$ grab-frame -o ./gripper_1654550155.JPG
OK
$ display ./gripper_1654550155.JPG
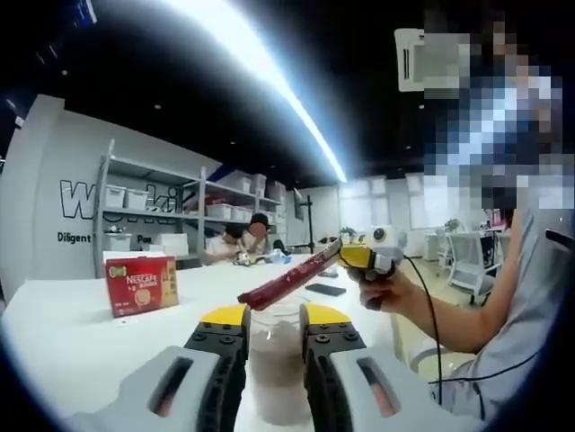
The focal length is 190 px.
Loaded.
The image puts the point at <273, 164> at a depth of 14 feet.
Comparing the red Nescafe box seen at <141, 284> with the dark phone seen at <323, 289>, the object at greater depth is the dark phone.
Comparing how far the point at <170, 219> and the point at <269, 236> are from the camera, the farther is the point at <269, 236>.
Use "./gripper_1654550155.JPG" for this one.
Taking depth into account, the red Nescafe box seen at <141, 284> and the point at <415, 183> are 18 feet apart.
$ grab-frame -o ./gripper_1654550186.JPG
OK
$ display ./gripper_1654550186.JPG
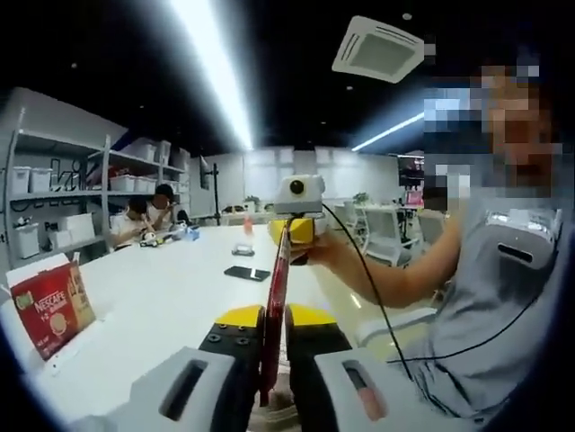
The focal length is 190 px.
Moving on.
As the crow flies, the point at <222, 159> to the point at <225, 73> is 12 feet.
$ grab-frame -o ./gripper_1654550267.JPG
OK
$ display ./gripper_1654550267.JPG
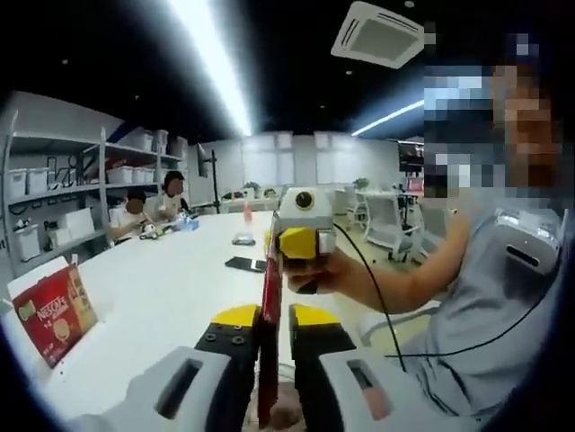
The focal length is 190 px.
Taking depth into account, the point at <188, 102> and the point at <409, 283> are 12 feet apart.
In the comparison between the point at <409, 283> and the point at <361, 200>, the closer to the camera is the point at <409, 283>.
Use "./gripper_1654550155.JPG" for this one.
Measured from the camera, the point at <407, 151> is 11 feet away.
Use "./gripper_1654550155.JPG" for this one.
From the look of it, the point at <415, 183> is 14 feet from the camera.
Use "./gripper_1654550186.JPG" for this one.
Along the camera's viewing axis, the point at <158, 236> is 4 feet out.
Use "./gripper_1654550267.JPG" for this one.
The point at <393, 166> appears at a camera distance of 16 feet.
